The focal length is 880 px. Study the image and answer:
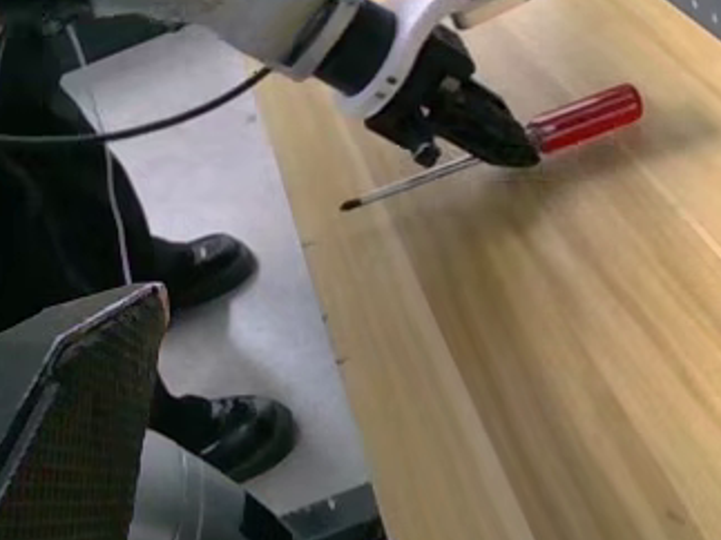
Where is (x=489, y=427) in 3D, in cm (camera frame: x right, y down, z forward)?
(5.4, 6.5, 37.0)

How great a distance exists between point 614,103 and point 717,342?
0.175 m

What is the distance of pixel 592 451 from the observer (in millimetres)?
349

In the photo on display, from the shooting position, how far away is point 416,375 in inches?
15.81

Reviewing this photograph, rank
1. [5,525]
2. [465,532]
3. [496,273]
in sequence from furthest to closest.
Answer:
[496,273]
[465,532]
[5,525]

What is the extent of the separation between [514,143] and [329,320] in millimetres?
138

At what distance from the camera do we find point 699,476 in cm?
32.8

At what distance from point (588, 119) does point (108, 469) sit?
17.64 inches

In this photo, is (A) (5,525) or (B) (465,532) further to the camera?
(B) (465,532)

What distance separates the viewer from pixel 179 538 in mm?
453

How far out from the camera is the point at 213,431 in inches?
46.54

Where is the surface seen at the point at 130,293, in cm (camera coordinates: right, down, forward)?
(-2.5, 0.2, 9.8)

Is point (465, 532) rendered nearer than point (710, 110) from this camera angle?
Yes

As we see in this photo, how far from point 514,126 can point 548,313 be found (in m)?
0.115

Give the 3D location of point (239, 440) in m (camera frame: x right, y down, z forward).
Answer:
(-0.158, 0.223, 1.174)

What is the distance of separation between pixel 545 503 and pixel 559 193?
18.9 centimetres

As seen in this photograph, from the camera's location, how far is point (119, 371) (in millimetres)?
89

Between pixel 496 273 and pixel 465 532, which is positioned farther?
pixel 496 273

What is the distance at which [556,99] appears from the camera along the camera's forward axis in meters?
0.533

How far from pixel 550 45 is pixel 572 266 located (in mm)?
214

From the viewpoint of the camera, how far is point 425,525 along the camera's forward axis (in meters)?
0.345

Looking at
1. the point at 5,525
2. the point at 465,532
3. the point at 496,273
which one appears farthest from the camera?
the point at 496,273

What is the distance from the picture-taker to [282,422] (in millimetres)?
1204
